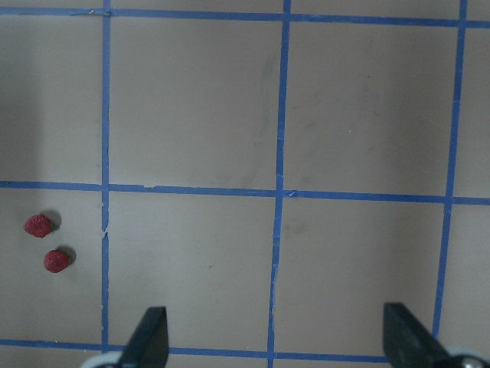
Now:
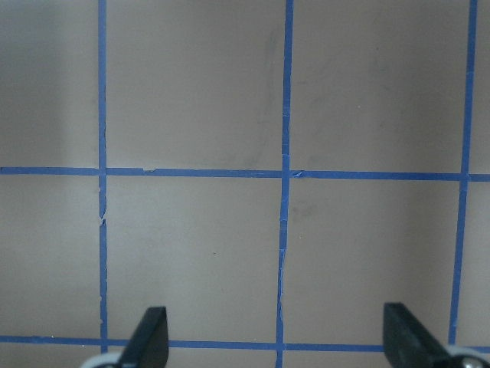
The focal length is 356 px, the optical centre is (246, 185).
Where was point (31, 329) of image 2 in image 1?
[36, 334]
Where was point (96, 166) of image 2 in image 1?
[99, 182]
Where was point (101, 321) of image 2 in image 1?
[102, 328]
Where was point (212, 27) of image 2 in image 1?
[211, 52]
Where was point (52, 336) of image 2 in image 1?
[56, 341]
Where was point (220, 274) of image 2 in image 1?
[216, 286]
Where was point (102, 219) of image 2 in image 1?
[105, 232]
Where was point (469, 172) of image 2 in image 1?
[453, 195]
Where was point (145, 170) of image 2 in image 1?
[145, 187]
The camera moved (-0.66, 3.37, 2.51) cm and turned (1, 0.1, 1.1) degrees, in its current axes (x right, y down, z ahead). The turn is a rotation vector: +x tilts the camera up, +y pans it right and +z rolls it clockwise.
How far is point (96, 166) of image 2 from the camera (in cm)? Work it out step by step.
Same point in image 1: (99, 182)
Lens distortion: small
With the camera's turn undone = (99, 182) rotated by (-1, -0.1, -1.1) degrees = (98, 191)
Shift in y = 191 − 166 = 25 px
Pixels from centre = 191 − 185 = 6 px
Depth = (focal length × move down − pixels from centre × move ahead) / shift = (356 × 3.37 − 6 × 2.51) / 25 = (1199.72 − 15.06) / 25 = 1184.66 / 25 = 47.4 cm
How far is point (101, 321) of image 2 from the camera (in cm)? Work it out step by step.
Same point in image 1: (102, 328)
Lens distortion: small
With the camera's turn undone = (102, 328) rotated by (-1, -0.1, -1.1) degrees = (103, 338)
Shift in y = 338 − 321 = 17 px
Pixels from centre = 338 − 185 = 153 px
Depth = (focal length × move down − pixels from centre × move ahead) / shift = (356 × 3.37 − 153 × 2.51) / 17 = (1199.72 − 384.03) / 17 = 815.69 / 17 = 48.0 cm
